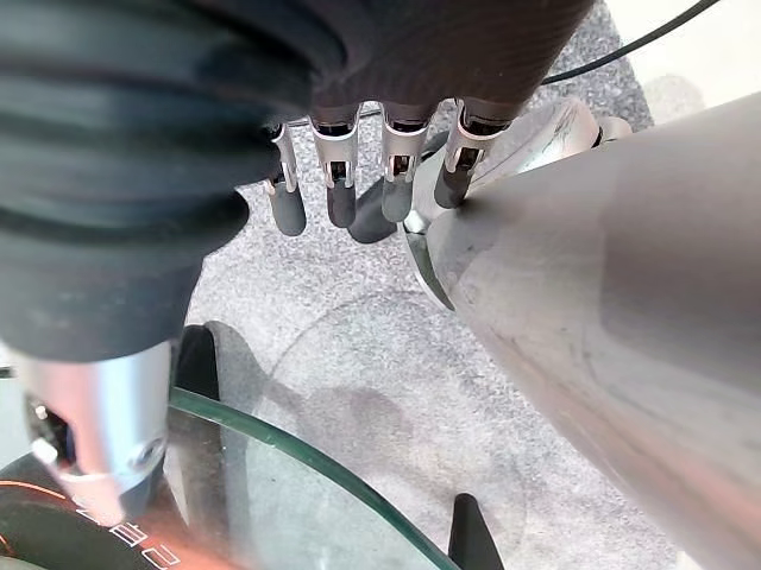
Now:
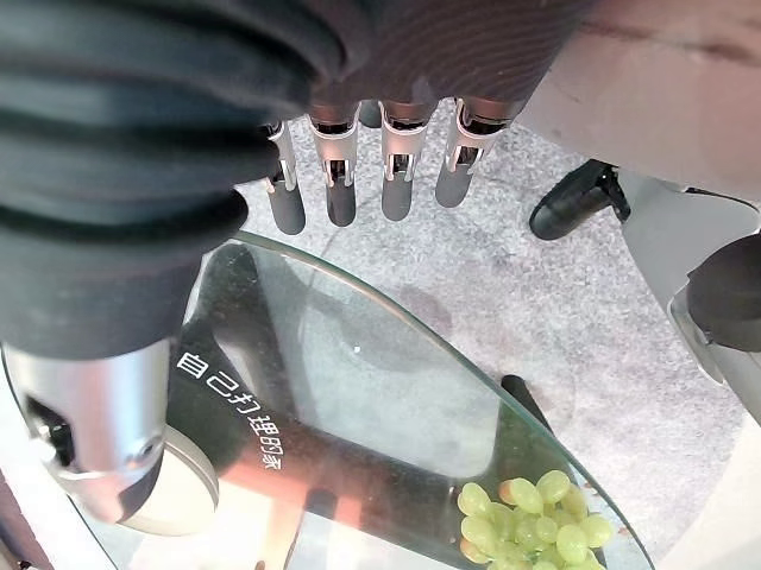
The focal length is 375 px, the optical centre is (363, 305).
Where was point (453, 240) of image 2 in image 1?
[425, 354]
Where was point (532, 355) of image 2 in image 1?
[488, 476]
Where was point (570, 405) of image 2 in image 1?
[519, 530]
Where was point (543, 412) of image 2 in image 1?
[493, 536]
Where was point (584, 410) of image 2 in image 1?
[533, 536]
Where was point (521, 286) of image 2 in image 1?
[485, 408]
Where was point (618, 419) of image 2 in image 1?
[564, 548]
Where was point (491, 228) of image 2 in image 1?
[463, 349]
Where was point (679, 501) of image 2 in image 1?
out of view
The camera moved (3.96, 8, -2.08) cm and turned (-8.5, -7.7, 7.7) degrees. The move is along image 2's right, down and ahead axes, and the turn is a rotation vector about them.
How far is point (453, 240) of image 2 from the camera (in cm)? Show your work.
Same point in image 1: (425, 354)
Lens distortion: small
Without the rotation = (425, 354) rotated by (8.5, 7.7, -7.7) degrees = (480, 286)
Shift in y = 286 - 240 = 46 px
Pixels from centre = 286 - 305 = -19 px
Depth = (focal length · move down - pixels from centre · move ahead) / shift = (375 · 8 - (-19) · (-2.08)) / 46 = (3000 - 39.52) / 46 = 2960.48 / 46 = 64.4 cm
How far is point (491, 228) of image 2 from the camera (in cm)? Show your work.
Same point in image 1: (463, 349)
Lens distortion: small
Without the rotation = (463, 349) rotated by (8.5, 7.7, -7.7) degrees = (520, 276)
Shift in y = 276 - 228 = 48 px
Pixels from centre = 276 - 305 = -29 px
Depth = (focal length · move down - pixels from centre · move ahead) / shift = (375 · 8 - (-29) · (-2.08)) / 48 = (3000 - 60.32) / 48 = 2939.68 / 48 = 61.2 cm
